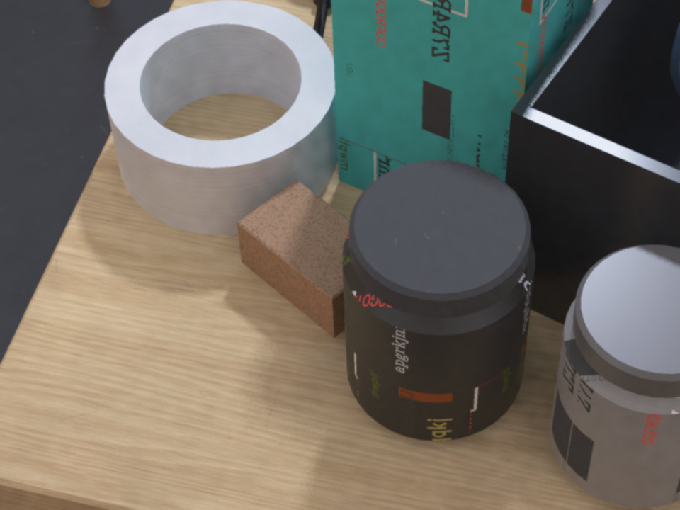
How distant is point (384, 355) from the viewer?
63.9 cm

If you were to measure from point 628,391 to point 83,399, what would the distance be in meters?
0.242

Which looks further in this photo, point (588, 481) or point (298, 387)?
point (298, 387)

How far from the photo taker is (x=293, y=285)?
71.6 cm

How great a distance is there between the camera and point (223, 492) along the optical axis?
671 millimetres

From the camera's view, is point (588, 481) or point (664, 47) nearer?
point (588, 481)

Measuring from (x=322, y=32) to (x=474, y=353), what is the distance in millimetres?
258

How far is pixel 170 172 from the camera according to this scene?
0.728 metres

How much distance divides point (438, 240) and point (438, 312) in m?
0.029

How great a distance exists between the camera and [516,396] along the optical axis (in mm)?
687

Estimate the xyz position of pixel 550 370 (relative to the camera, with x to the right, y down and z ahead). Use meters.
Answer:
(0.092, 0.050, 0.704)

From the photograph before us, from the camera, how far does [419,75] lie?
68.8cm

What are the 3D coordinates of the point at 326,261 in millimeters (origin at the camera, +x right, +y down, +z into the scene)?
(-6, 3, 706)

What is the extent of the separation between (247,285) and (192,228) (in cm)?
4.2

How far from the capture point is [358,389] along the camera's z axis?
0.680 metres

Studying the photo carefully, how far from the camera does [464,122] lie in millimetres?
695

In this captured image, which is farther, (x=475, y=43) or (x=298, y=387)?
(x=298, y=387)
